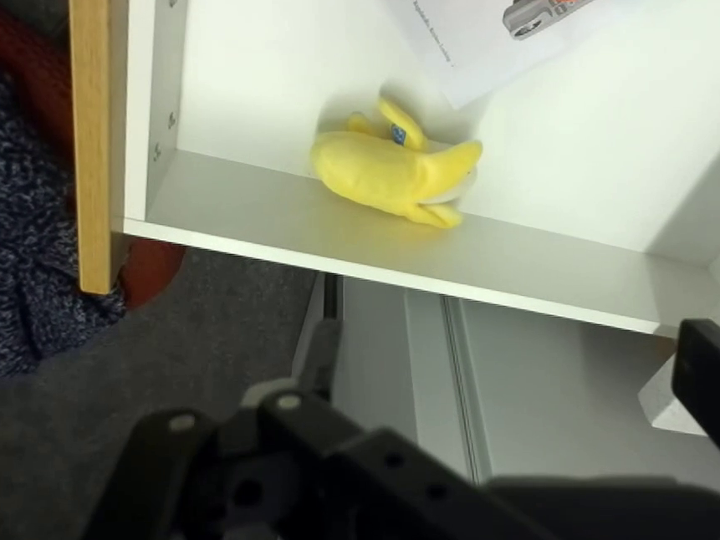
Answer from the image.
1. At what distance from the camera does the yellow plush toy at (370, 168) appear?
43.8 cm.
2. Where along the depth axis is pixel (538, 247), counting from the camera?
50.4 cm.
3. Is the distance from the camera to pixel (217, 221) greater than the distance to pixel (147, 333)?
No.
4. Out of pixel (574, 173) and pixel (231, 513), which one is the farther away?
Pixel (574, 173).
